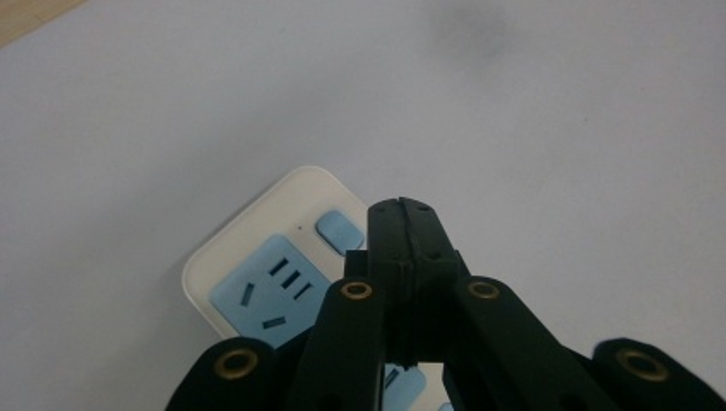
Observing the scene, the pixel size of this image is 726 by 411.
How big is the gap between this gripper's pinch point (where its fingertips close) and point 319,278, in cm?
3.9

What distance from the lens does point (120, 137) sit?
17.7cm

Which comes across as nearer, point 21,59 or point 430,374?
point 430,374

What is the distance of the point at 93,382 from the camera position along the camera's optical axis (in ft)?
0.472

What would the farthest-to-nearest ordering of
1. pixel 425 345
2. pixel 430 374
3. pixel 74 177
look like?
pixel 74 177
pixel 430 374
pixel 425 345

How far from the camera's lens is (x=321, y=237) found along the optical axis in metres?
0.141

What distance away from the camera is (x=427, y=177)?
0.187m

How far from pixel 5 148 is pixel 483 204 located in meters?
0.227

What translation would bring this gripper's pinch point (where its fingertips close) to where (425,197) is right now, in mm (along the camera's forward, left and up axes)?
(70, -21, 11)

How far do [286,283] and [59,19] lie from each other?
194 millimetres

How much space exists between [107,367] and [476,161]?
18.8 centimetres

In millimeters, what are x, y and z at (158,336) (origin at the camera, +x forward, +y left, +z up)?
(151, 84, -53)

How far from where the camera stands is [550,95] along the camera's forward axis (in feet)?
0.697

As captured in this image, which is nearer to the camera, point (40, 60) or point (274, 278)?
point (274, 278)

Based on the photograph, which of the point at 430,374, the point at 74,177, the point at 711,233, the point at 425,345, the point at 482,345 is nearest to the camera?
the point at 482,345

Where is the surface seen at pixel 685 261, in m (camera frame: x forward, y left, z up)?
(0.187, -0.163, -0.028)

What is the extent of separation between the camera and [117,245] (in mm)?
161

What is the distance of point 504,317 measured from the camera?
0.062 m

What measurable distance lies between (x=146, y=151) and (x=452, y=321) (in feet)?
0.548

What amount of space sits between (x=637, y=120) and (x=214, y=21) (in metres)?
0.247

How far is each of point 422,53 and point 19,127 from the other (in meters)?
0.206

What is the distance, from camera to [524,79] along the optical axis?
0.214 metres

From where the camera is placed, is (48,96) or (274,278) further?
(48,96)

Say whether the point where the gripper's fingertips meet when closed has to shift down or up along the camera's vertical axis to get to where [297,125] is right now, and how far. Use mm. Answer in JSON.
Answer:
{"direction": "up", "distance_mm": 48}

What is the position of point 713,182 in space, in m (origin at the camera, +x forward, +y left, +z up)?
(0.204, -0.193, 0.013)

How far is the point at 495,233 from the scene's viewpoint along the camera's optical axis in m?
0.181

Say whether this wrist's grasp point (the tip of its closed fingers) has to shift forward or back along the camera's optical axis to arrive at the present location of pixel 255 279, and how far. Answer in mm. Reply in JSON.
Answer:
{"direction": "forward", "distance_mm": 19}
